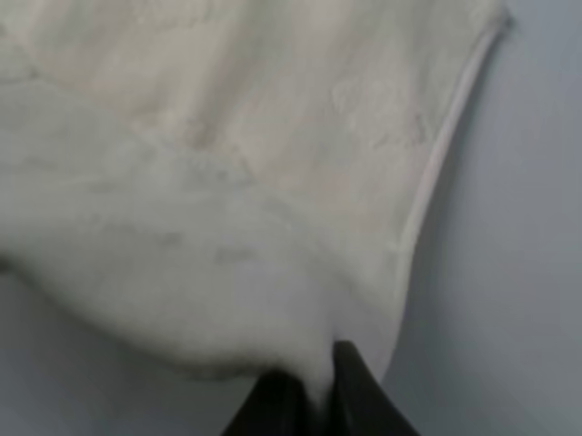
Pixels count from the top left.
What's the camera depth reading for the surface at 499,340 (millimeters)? approximately 205 mm
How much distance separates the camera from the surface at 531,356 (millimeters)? approximately 206 mm
